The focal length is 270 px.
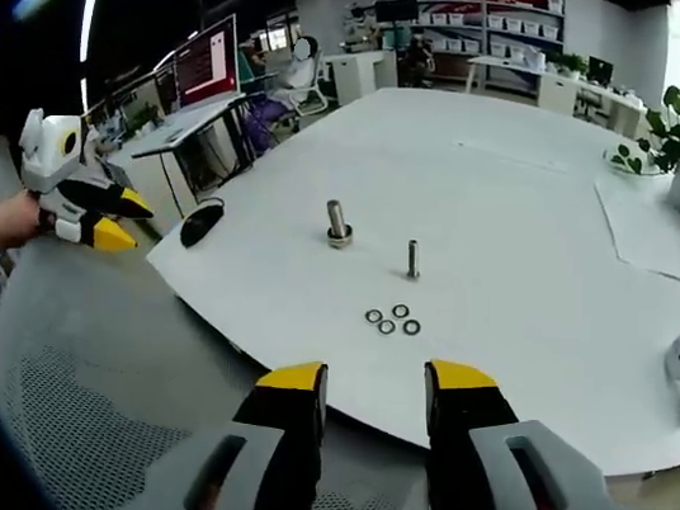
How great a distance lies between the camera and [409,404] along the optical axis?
0.219 meters

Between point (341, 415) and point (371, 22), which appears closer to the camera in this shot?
point (341, 415)

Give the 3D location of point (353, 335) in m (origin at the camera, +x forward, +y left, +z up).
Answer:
(0.283, -0.014, -0.088)

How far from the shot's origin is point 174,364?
0.973ft

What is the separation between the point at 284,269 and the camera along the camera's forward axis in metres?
0.373

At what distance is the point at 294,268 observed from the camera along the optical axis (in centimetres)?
37.0

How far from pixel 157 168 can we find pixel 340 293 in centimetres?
202.2

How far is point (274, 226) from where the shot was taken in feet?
1.471

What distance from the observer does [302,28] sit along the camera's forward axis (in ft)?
13.283

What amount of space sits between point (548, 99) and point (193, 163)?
3.659 m

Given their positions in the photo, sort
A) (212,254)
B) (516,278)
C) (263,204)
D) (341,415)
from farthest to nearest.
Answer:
(263,204)
(212,254)
(516,278)
(341,415)

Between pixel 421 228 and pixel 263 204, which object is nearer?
pixel 421 228

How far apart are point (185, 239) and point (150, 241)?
7.082ft

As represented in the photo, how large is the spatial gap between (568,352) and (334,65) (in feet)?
13.513

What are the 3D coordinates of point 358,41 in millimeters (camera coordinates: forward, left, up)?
(3746, -227, 3880)

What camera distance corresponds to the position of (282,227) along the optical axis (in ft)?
1.450

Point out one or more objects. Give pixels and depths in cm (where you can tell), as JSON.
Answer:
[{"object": "grey mesh chair", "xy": [81, 439]}, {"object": "slim threaded stud", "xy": [412, 258], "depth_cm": 29.2}, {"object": "washers", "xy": [388, 324], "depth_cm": 28.4}, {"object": "white table", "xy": [539, 197], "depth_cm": 37.5}]

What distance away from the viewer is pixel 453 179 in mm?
451
